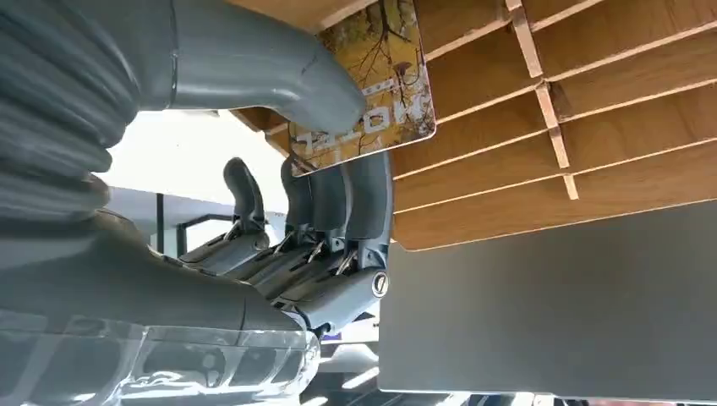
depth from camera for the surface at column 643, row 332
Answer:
Roughly 22.0 cm from the viewpoint.
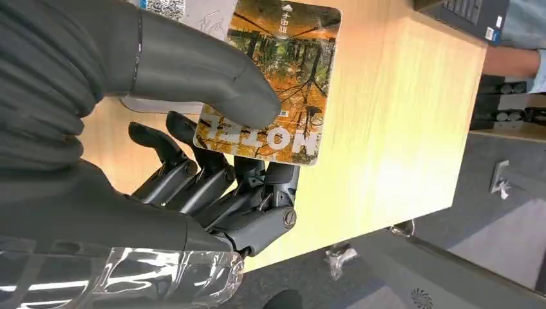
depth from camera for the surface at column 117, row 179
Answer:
Roughly 21.1 cm from the viewpoint.
